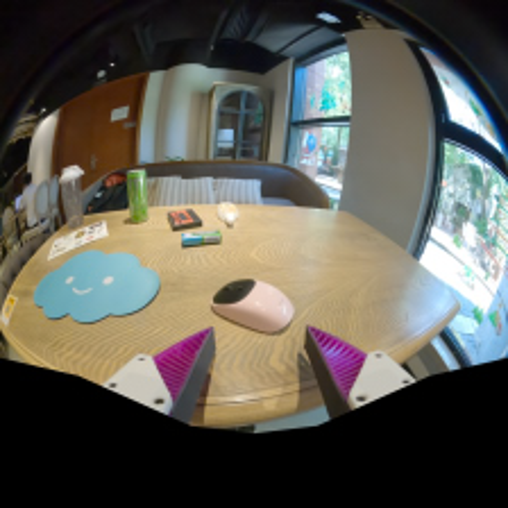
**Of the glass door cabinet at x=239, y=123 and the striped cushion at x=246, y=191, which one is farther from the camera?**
The glass door cabinet

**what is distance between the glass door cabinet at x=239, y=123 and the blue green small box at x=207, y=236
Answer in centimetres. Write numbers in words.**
Two hundred forty-six centimetres

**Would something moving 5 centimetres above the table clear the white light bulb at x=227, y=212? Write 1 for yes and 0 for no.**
1

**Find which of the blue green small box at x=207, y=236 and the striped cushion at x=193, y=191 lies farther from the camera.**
The striped cushion

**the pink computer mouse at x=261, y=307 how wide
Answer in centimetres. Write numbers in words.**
Six centimetres

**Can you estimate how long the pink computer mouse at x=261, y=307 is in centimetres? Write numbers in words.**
Ten centimetres

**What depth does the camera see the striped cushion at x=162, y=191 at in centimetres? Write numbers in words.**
One hundred twenty-one centimetres

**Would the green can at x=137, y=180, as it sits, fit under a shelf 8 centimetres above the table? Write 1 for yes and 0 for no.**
0

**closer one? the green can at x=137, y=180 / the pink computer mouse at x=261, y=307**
The pink computer mouse

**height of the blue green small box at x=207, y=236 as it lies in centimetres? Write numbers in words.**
Two centimetres

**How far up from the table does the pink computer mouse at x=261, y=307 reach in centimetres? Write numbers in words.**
Three centimetres

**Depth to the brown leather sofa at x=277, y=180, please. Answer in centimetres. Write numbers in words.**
One hundred fifty centimetres

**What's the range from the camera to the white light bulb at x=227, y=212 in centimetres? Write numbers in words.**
Fifty-four centimetres

